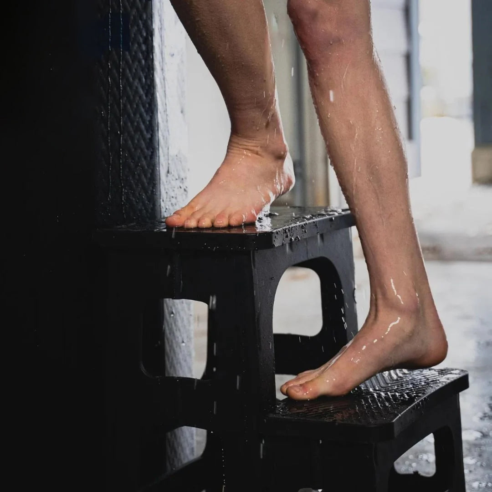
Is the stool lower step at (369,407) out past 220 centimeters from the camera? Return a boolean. false
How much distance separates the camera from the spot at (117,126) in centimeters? 200
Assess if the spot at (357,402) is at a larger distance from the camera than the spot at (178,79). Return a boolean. false
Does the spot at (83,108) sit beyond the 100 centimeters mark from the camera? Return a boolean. true
